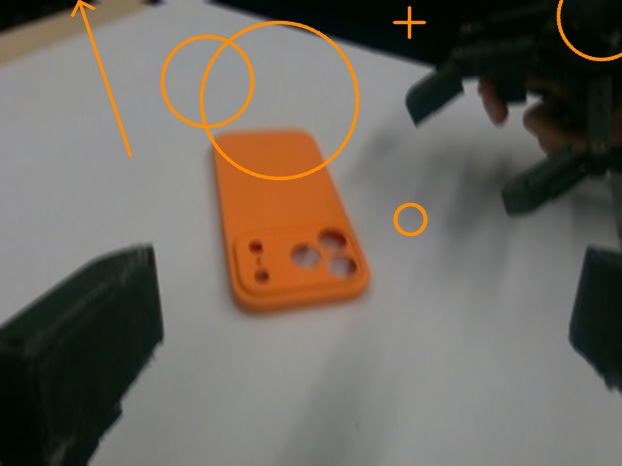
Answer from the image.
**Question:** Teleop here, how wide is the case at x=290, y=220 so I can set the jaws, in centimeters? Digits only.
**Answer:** 7.5

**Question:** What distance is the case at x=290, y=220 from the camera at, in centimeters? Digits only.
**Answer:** 25.1

